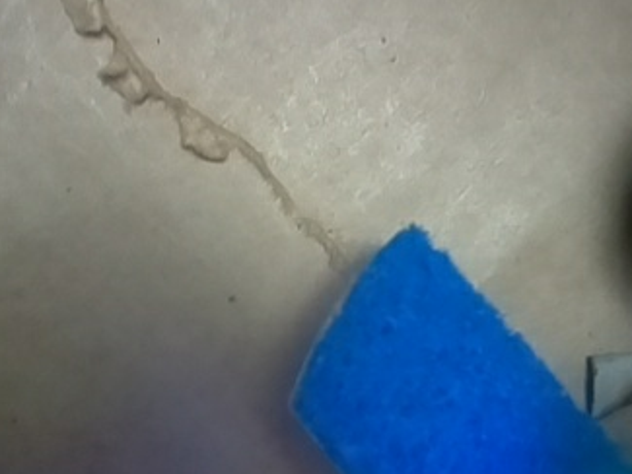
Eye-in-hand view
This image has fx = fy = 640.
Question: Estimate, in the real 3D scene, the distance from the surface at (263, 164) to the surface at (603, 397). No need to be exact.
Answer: About 7 centimetres.

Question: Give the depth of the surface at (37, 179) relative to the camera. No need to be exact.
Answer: That's 9 centimetres.

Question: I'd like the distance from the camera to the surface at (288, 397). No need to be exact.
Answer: Approximately 10 centimetres.

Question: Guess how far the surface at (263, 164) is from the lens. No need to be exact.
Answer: Its depth is about 10 centimetres.

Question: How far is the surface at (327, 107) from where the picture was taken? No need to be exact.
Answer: 10 centimetres, roughly.

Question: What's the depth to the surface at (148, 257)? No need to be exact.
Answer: Its depth is about 9 centimetres.

